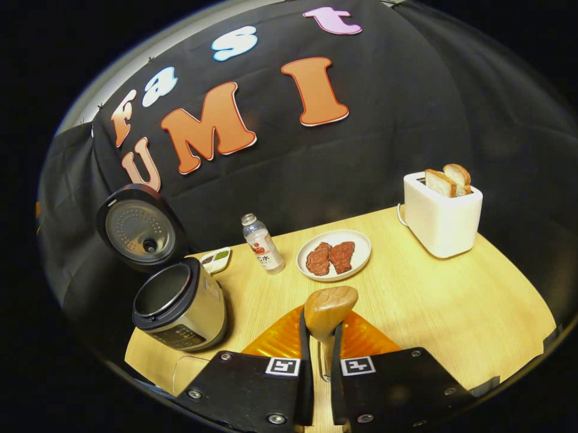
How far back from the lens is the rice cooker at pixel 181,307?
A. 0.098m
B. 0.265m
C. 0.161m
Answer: B
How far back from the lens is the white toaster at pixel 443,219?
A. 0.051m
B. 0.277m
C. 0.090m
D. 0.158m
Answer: B
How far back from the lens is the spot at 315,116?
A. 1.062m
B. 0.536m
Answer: B
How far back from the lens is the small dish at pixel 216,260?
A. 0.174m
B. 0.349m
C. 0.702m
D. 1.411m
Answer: C
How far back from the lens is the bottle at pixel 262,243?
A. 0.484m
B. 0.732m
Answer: A
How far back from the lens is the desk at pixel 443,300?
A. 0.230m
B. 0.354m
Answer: A
